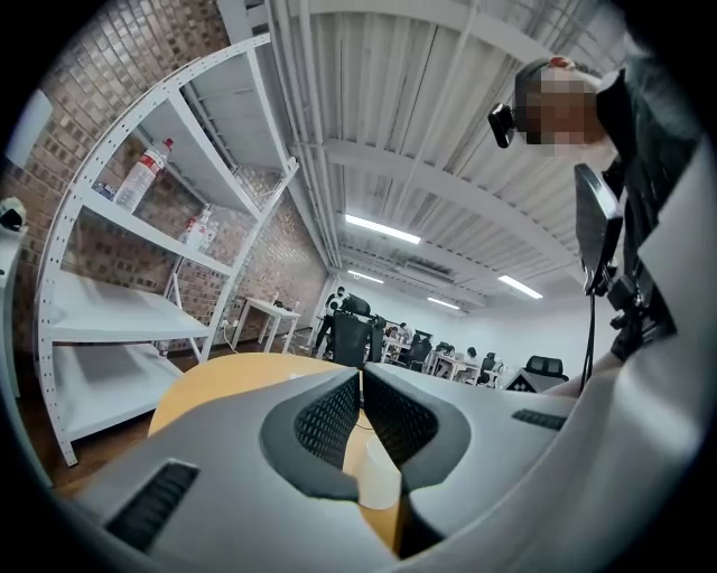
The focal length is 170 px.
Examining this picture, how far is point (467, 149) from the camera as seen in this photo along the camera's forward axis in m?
1.275

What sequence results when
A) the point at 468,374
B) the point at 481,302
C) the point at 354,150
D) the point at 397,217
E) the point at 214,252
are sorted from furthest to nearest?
the point at 481,302 > the point at 468,374 > the point at 397,217 > the point at 354,150 > the point at 214,252

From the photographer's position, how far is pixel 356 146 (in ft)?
5.247

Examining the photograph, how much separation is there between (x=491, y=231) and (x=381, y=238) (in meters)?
1.975

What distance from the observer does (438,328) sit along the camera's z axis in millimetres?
4038

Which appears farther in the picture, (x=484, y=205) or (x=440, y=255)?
(x=440, y=255)

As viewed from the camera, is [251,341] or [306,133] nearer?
[306,133]

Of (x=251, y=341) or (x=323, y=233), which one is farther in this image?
(x=323, y=233)

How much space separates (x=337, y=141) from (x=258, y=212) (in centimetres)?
142.5

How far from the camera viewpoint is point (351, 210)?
2.999m

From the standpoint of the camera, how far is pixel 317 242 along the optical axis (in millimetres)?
3581

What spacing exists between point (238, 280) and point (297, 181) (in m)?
1.522

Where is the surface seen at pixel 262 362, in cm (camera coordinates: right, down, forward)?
(-35.0, 27.2, 53.3)

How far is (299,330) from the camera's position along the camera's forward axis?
4.229 m

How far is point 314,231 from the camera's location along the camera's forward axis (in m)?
3.202

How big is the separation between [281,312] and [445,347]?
12.286 ft

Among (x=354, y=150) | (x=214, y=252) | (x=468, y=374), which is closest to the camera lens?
(x=214, y=252)

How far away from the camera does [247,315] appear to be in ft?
6.684

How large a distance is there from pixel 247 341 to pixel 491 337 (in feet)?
17.012

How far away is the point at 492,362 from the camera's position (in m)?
2.833

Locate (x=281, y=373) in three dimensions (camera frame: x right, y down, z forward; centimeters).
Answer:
(-27.0, 29.9, 51.9)

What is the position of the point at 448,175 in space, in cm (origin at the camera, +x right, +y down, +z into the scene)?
(101.8, -128.6, 159.8)

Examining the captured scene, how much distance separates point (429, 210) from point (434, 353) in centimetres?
329.1
